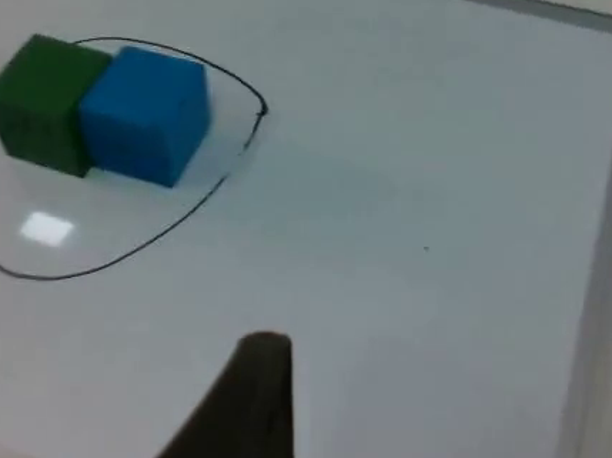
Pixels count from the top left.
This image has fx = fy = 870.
### If a person described the blue cube @ (143, 112) as being to the left of the green cube @ (33, 100) here, did they make an error? Return JSON.
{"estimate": "yes"}

### Pushing the blue cube @ (143, 112) away from the green cube @ (33, 100): right or left, camera view? Return JSON.
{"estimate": "right"}

